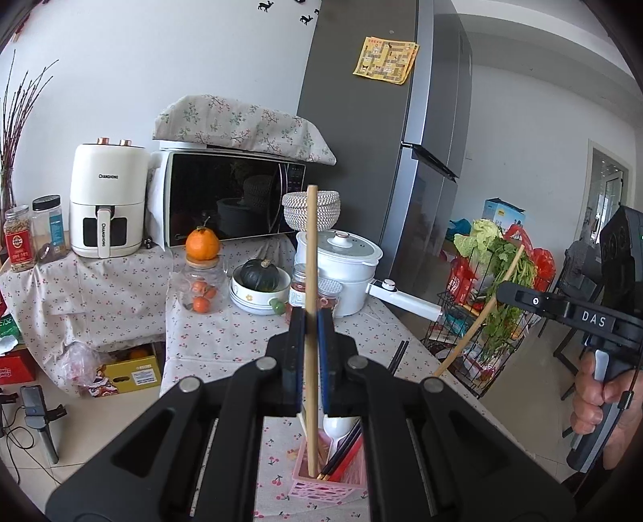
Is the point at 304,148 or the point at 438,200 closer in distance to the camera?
the point at 304,148

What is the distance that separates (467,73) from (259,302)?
1606mm

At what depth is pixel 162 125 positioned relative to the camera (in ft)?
1.27

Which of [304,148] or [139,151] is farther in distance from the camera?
[304,148]

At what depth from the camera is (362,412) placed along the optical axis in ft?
0.21

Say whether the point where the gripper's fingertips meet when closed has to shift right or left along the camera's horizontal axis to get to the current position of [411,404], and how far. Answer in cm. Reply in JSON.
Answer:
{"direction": "right", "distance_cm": 3.1}

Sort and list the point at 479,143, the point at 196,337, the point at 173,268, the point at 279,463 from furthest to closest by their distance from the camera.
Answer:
the point at 479,143 → the point at 173,268 → the point at 196,337 → the point at 279,463

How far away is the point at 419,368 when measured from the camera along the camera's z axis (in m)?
0.48

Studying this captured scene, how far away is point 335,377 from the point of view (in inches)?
2.88

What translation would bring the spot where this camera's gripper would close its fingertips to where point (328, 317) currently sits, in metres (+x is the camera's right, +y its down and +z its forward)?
(0.008, -0.005, -0.019)

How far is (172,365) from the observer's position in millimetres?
372

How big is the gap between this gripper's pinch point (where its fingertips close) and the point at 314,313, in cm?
1.0

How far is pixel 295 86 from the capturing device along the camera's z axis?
38.09 inches

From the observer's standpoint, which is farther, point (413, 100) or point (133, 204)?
point (413, 100)

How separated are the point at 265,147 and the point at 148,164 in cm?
33.6

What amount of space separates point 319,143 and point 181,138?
0.45m

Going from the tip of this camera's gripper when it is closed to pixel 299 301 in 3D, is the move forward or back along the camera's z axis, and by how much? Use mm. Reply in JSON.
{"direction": "forward", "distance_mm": 415}

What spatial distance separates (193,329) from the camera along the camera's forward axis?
0.48 meters

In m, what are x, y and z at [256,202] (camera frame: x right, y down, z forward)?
(-0.163, -0.151, 0.719)

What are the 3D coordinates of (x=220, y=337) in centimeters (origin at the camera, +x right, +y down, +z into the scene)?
(-19.1, 18.0, 47.8)

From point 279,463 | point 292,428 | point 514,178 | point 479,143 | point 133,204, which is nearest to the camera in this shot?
point 279,463

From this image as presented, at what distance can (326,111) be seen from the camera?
906mm

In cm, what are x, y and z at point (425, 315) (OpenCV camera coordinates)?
(28.7, 15.7, 55.8)

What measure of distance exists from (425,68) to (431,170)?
395 mm

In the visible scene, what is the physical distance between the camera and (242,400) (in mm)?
59

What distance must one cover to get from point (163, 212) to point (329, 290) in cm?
45.3

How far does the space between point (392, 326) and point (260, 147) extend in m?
0.61
